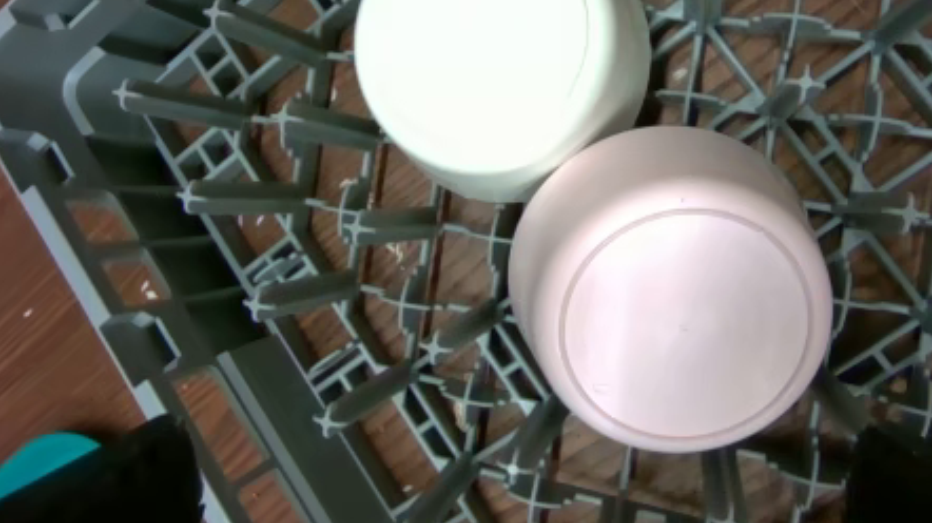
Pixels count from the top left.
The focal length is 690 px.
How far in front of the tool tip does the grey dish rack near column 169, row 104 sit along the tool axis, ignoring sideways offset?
213 mm
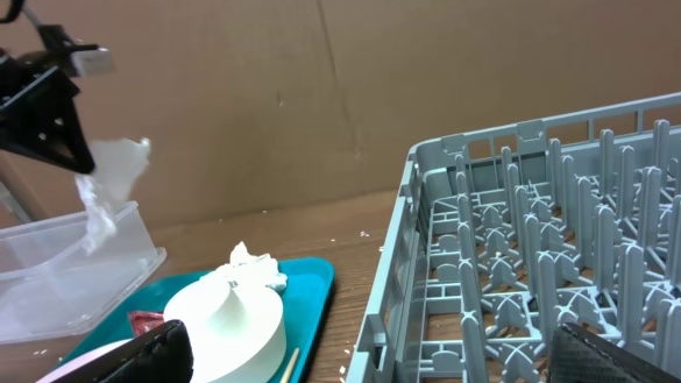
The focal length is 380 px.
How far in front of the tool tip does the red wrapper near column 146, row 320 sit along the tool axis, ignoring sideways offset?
252 mm
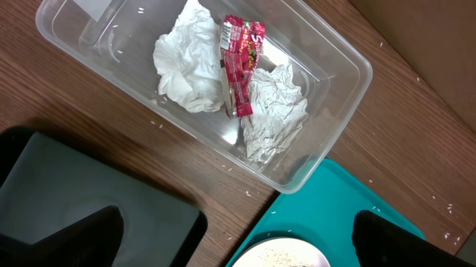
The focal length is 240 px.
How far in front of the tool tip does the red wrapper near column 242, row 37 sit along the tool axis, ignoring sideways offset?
278 mm
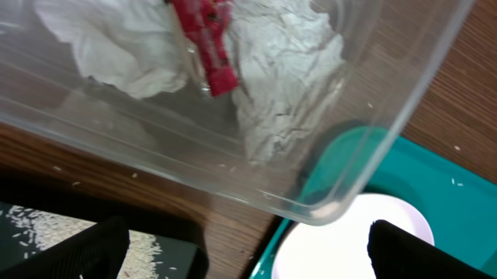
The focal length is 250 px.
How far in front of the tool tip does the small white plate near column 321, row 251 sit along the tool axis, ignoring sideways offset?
130 mm
